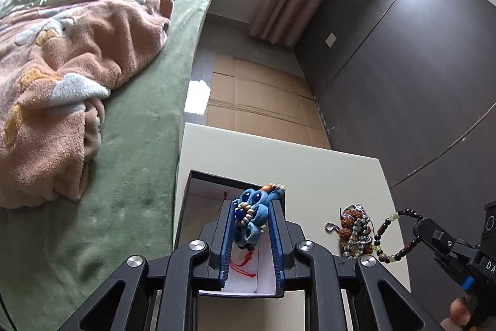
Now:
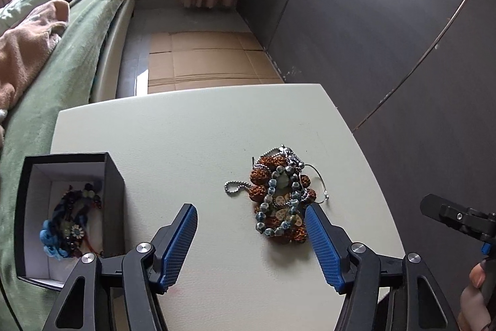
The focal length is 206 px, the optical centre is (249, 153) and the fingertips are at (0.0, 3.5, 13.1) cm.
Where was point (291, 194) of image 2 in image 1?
[360, 237]
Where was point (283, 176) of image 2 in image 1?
[359, 224]
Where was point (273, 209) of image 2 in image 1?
[351, 245]
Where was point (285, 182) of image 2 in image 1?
[359, 229]
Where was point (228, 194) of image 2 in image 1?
[326, 231]
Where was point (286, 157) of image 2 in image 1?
[361, 212]
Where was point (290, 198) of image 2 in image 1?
[359, 240]
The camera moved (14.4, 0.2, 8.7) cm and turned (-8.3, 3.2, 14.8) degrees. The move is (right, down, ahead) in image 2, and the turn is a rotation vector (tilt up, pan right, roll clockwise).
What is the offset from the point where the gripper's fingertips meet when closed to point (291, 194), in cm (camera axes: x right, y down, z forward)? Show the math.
In image 1: (360, 237)
Lens distortion: too large to triangulate
Depth ≈ 21.3 cm
Right of the camera ≈ 4.4 cm
Down from the camera ≈ 4.4 cm
Offset = (right, down, depth) − fingertips = (4.4, 4.4, 21.3) − (0.0, 3.5, 13.1) = (4.4, 0.9, 8.2) cm
Would closing now pinch that exact spot? no
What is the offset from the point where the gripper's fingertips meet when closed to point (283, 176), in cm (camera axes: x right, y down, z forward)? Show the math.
In image 1: (359, 224)
Lens distortion: too large to triangulate
Depth ≈ 21.9 cm
Right of the camera = (x − centre x) × depth / focal length = (283 − 249) × 21.9 / 206 = 3.6 cm
Down from the camera = (y − centre y) × depth / focal length = (176 − 153) × 21.9 / 206 = 2.4 cm
Offset = (right, down, depth) − fingertips = (3.6, 2.4, 21.9) − (0.0, 3.5, 13.1) = (3.6, -1.1, 8.8) cm
Would closing now pinch that exact spot? no
